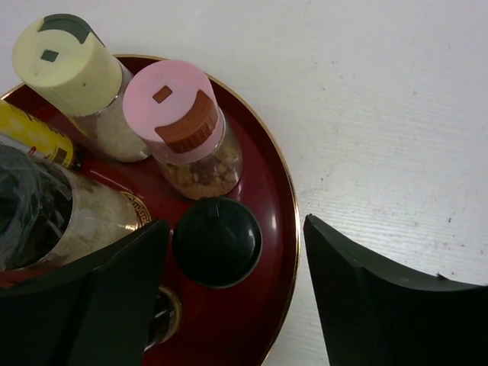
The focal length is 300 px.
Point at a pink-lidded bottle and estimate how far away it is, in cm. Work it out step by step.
Position in the image: (170, 106)
Endpoints: (149, 148), (222, 112)
Size in pixels = √((222 − 149)² + (148 − 112)²) = 81 px
Physical size ≈ 4.3 cm
Depth = focal length × physical size ÷ size in pixels = 300 × 4.3 ÷ 81 = 15.9 cm
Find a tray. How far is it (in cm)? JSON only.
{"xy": [231, 325], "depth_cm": 22.0}
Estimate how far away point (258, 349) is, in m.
0.20
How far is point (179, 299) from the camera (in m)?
0.23
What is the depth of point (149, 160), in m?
0.26
